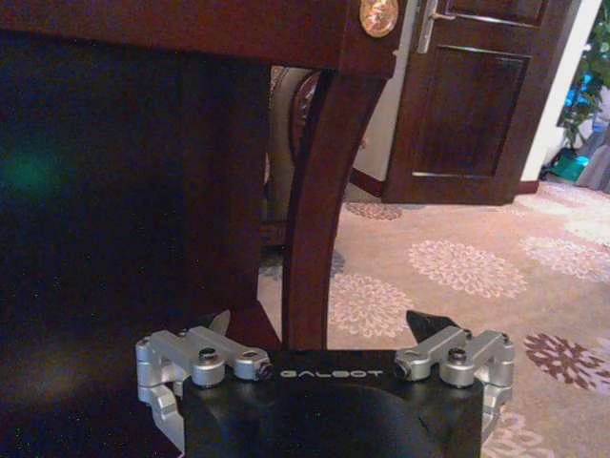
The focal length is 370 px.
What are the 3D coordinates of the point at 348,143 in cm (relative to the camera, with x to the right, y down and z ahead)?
(5.8, -10.9, 46.3)

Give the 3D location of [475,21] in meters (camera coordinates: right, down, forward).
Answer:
(0.824, -0.995, 1.750)

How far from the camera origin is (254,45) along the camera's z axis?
0.336m

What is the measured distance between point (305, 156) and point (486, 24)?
1815mm

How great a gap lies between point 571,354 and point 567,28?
1704 mm

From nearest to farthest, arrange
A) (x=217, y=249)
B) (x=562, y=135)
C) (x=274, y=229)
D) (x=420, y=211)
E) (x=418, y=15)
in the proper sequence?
1. (x=217, y=249)
2. (x=274, y=229)
3. (x=418, y=15)
4. (x=420, y=211)
5. (x=562, y=135)

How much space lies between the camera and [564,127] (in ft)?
8.933

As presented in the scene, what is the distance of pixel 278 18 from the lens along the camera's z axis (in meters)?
0.332

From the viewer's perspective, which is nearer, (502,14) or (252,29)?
(252,29)

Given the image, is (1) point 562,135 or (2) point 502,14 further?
(1) point 562,135

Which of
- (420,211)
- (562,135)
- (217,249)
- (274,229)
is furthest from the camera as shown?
(562,135)

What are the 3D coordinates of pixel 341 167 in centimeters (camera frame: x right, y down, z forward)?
(5.2, -8.2, 47.9)

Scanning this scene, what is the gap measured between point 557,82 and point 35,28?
8.457 feet

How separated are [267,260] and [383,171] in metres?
1.021

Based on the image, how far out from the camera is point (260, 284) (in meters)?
1.210

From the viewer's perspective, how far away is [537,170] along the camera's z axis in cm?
241.1

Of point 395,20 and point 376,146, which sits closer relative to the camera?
point 395,20

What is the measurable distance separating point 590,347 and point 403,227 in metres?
0.853

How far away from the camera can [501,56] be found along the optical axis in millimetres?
1850

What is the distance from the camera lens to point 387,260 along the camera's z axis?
1.438 meters

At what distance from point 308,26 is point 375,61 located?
8.2cm

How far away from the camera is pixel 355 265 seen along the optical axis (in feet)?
4.535

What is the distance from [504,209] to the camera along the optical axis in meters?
2.158
